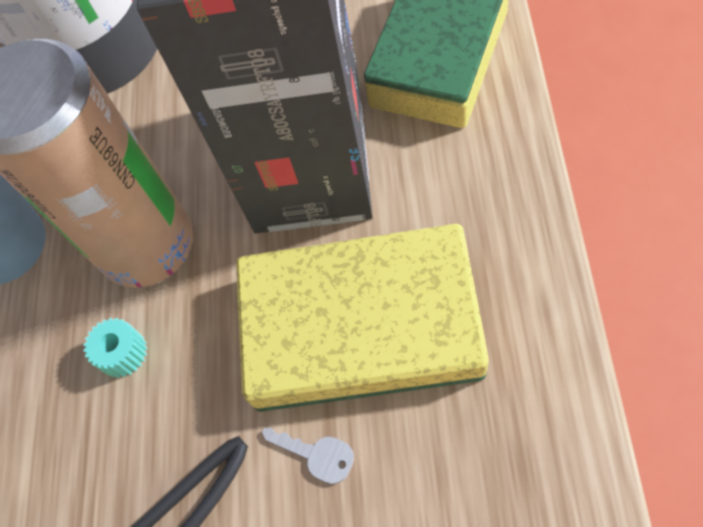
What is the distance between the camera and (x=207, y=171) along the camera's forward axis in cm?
41.8

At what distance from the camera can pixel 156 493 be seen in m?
0.347

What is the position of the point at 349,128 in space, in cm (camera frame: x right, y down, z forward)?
(-0.1, -5.7, 31.9)

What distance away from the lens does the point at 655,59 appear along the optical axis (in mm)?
1273

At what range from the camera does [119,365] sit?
14.17 inches

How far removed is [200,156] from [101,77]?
0.078 meters

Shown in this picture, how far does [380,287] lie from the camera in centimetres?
35.0

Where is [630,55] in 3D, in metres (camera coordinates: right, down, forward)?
(0.472, -0.351, 1.282)

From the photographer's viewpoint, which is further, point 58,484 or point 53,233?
point 53,233

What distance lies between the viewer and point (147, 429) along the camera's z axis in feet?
1.183

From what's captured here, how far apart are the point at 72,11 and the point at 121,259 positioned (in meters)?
0.139

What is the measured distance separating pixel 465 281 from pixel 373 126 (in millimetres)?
117

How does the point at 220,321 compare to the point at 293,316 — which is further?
the point at 220,321

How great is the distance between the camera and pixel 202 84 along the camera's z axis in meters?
0.286

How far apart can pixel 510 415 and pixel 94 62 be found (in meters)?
0.295

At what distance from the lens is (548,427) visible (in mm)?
338

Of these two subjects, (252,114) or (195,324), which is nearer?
(252,114)
